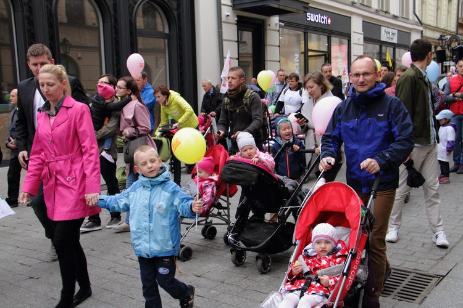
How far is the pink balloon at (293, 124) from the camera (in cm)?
643.0
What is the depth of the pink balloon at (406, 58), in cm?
960.9
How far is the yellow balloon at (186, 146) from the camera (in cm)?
392.6
